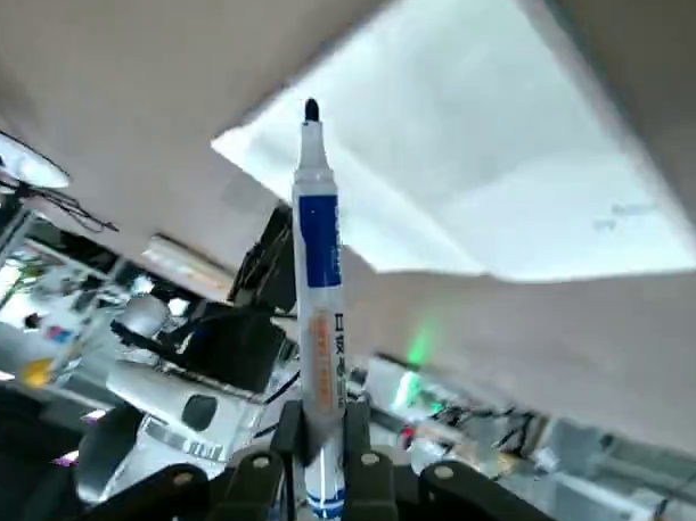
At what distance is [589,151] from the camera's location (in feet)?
0.637

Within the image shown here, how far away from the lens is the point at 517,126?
198 mm

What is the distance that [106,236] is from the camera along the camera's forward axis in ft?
3.634

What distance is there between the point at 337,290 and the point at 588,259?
0.673 ft

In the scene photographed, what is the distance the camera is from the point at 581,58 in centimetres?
16.2

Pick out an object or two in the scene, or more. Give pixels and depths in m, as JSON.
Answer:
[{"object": "marker", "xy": [321, 264], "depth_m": 0.132}]

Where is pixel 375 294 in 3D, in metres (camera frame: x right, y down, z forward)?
(0.036, 0.045, 0.588)

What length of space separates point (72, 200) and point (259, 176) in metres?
0.706

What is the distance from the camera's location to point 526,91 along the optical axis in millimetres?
179

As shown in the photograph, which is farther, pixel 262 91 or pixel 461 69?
pixel 262 91

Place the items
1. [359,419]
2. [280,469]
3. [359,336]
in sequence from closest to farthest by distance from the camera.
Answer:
[280,469] < [359,419] < [359,336]

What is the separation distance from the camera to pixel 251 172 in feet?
1.252

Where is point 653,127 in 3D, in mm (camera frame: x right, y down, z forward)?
(126, -55, 179)

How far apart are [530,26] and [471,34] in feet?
0.071

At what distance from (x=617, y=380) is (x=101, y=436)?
50.9 cm

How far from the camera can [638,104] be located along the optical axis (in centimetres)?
17.2

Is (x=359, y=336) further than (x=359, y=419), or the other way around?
(x=359, y=336)

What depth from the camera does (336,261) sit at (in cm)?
13.5
